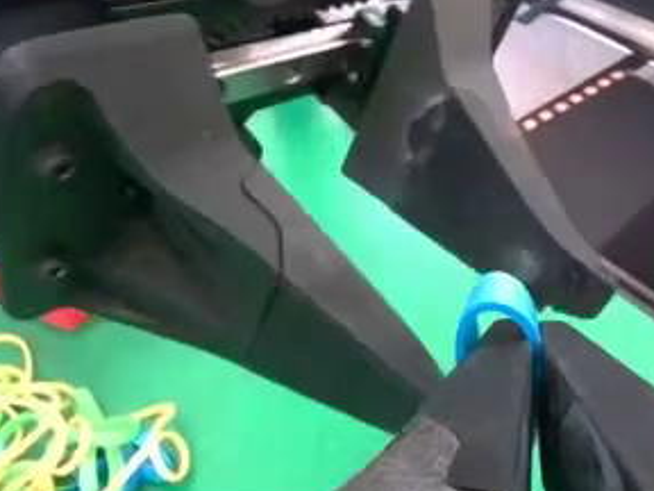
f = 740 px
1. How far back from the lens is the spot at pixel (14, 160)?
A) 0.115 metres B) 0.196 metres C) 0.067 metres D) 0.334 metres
A
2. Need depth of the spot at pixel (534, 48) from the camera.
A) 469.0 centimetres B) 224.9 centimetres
B
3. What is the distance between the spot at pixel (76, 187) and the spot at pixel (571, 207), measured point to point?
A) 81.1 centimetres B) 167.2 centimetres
B
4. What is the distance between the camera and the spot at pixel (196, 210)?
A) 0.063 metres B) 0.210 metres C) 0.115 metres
C
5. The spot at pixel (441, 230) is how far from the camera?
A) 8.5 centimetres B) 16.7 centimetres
B
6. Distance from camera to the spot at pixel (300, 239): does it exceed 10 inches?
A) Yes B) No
B
